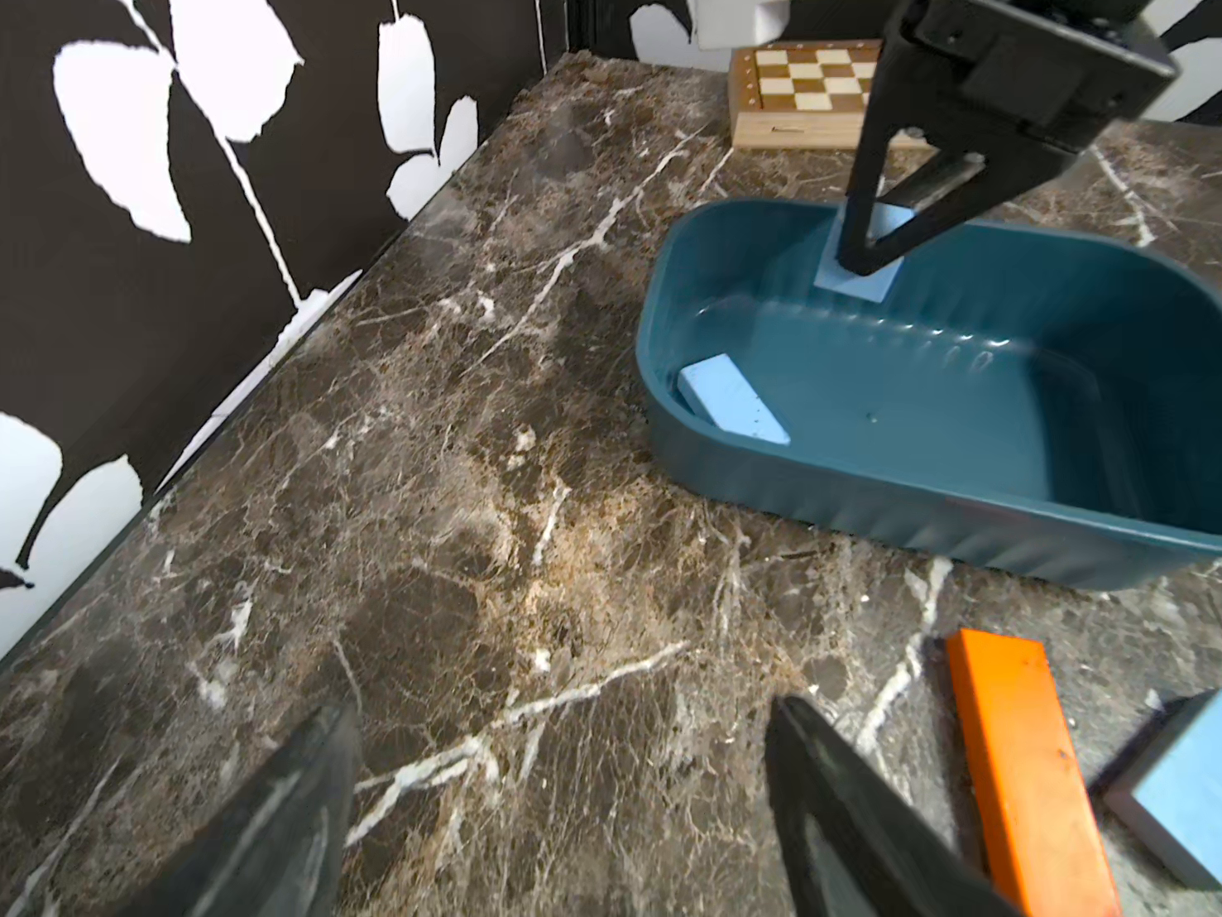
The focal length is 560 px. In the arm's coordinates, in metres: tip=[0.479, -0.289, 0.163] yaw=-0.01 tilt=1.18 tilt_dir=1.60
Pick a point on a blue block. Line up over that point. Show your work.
Blue block: pixel (1214, 784)
Where the gripper would land: (591, 823)
Gap right in the picture ≈ 0.210 m
Gap up in the picture ≈ 0.006 m
Picture right, in the arm's axes = (cos(yaw), sin(yaw)) = (cos(-0.01), sin(-0.01)) = (1.000, -0.010)
Picture up, in the arm's axes = (-sin(yaw), cos(yaw)) = (0.010, 1.000)
Move = gap right × picture right + gap up × picture up = 0.210 × (1.000, -0.010) + 0.006 × (0.010, 1.000) = (0.210, 0.004) m
Target = tip + move = (0.479, -0.289) + (0.210, 0.004) = (0.689, -0.285) m
Length of the move = √(0.210² + 0.004²) = 0.210 m
Lined up to begin with (within 0.02 m)? 0.210 ≥ 0.02, so no
